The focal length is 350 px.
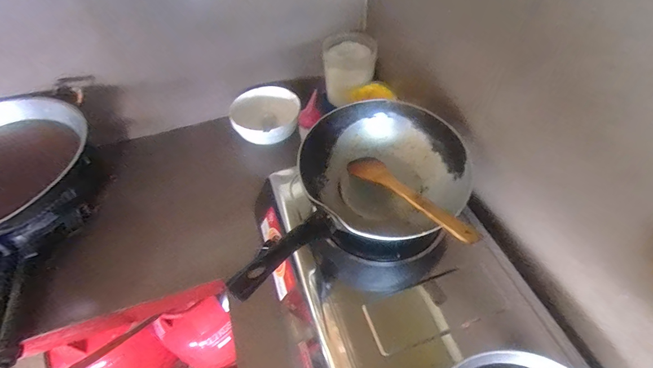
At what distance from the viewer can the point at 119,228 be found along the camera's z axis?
2.847ft

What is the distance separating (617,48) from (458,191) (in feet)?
0.891

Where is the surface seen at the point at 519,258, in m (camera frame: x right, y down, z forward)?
(0.312, 0.120, 0.565)

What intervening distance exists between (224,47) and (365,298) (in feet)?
2.470

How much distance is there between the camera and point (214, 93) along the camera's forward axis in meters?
1.066

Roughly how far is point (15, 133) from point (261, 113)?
56.6 centimetres

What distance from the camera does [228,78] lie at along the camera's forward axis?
42.03 inches

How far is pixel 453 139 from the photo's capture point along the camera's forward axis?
0.616 meters

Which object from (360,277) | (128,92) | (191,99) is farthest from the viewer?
(191,99)

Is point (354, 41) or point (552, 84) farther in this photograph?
point (354, 41)

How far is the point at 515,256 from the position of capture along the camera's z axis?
1.872ft

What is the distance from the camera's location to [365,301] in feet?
2.114

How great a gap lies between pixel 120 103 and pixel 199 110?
21.2 cm

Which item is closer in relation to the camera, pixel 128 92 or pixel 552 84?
pixel 552 84

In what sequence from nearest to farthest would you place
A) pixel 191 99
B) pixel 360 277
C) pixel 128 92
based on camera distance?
pixel 360 277 → pixel 128 92 → pixel 191 99

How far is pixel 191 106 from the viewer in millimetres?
1060

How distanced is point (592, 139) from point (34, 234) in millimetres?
981

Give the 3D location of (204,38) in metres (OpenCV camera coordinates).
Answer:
(-0.309, -0.370, 0.890)

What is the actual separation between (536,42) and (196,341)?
1156mm

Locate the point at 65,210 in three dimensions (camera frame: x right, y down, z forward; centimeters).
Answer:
(-57.1, 5.7, 76.4)

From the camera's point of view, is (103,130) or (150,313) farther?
(103,130)

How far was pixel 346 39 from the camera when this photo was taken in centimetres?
96.5

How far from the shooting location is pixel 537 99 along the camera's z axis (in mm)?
476
